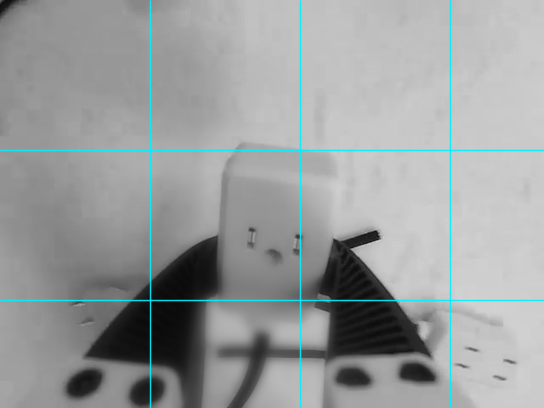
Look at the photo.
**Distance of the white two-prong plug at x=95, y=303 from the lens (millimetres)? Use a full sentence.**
The white two-prong plug at x=95, y=303 has a depth from the camera of 234mm.

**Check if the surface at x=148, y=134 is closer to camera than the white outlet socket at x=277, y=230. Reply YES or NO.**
NO

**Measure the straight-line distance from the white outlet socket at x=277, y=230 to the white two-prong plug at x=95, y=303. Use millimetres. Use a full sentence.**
The distance from the white outlet socket at x=277, y=230 to the white two-prong plug at x=95, y=303 is 171mm.

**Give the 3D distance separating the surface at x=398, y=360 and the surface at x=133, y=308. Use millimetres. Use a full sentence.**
The segment joining the surface at x=398, y=360 and the surface at x=133, y=308 has a length of 63mm.

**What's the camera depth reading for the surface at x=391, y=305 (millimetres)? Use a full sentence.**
Along the camera's viewing axis, the surface at x=391, y=305 is 98mm out.

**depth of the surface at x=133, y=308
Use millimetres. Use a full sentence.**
Looking through the camera, the surface at x=133, y=308 is about 97mm away.

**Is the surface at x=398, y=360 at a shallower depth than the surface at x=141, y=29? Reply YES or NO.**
YES

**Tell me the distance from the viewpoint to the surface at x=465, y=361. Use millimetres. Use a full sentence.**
From the viewpoint of this photo, the surface at x=465, y=361 is 218mm away.

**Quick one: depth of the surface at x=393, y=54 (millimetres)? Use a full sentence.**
The surface at x=393, y=54 sits 175mm from the camera.

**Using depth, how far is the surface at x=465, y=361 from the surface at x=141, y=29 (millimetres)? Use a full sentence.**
The surface at x=465, y=361 and the surface at x=141, y=29 sit about 244mm from each other.

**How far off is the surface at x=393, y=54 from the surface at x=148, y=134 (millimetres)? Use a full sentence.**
As the crow flies, the surface at x=148, y=134 to the surface at x=393, y=54 is 125mm.

